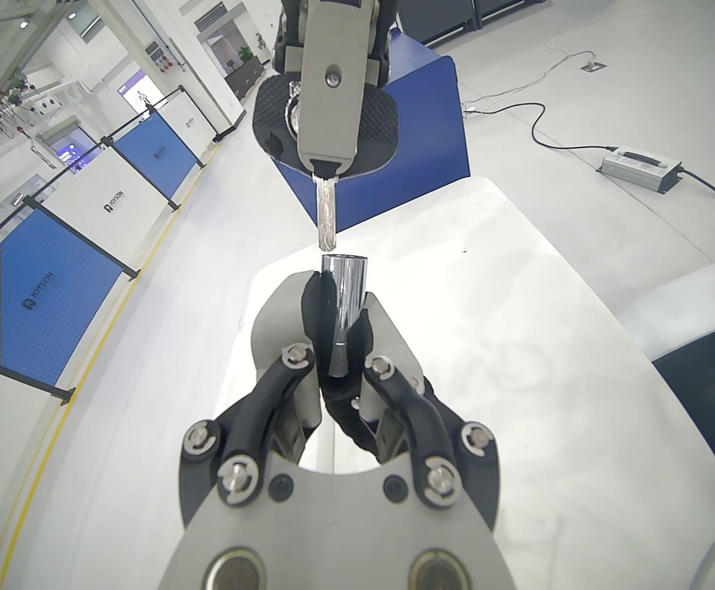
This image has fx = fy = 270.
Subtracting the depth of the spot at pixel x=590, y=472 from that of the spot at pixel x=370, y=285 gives 10.9 inches.
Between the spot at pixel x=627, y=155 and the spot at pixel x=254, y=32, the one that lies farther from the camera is the spot at pixel x=254, y=32.
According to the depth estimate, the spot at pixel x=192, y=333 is 72.0 inches from the camera.
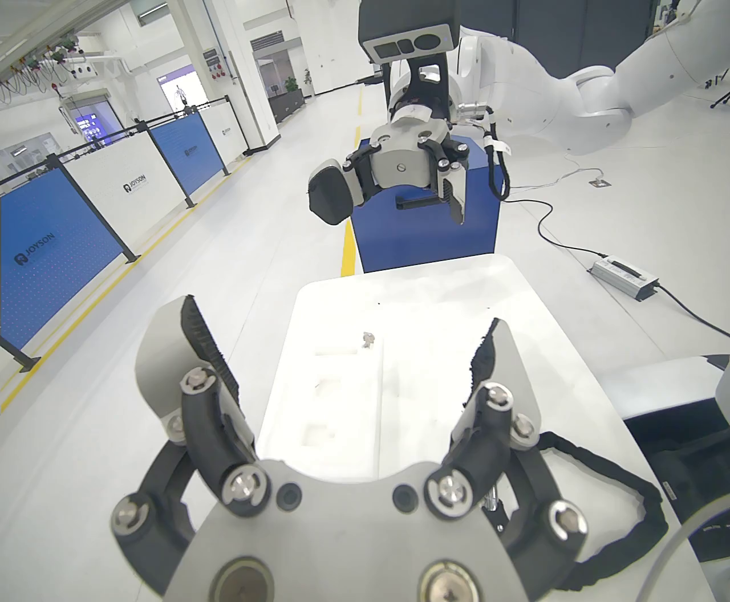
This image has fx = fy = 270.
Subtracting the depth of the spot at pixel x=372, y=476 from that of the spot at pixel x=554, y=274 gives 41.9 inches.
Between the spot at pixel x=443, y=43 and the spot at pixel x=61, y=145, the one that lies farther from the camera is the spot at pixel x=61, y=145.
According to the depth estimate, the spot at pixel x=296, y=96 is 263.7 inches from the camera.
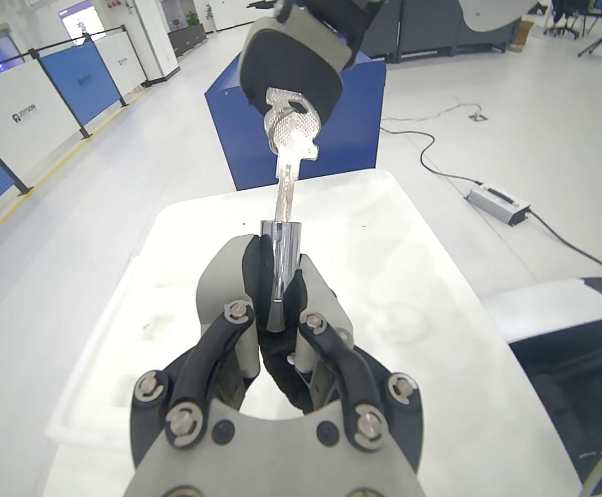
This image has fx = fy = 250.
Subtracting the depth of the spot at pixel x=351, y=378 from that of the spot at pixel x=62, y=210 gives 73.8 inches.
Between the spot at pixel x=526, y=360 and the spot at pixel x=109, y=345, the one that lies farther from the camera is the spot at pixel x=526, y=360.
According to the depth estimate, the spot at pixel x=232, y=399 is 3.2 inches from the camera.
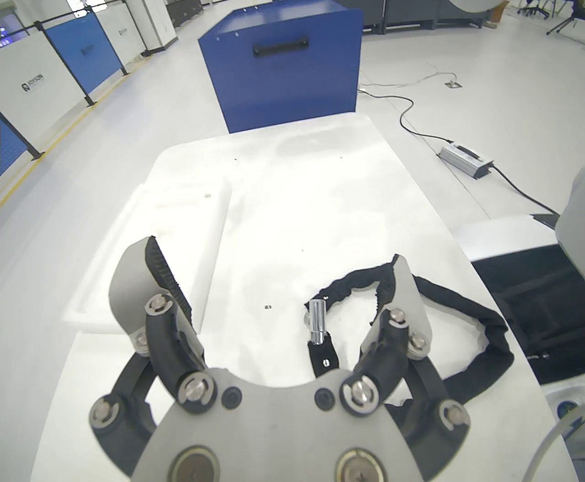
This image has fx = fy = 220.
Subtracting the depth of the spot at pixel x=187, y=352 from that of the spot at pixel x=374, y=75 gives 85.2 inches.
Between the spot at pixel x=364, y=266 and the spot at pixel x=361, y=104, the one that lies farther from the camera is the spot at pixel x=361, y=104.
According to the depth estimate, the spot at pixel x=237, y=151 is 22.3 inches from the camera.
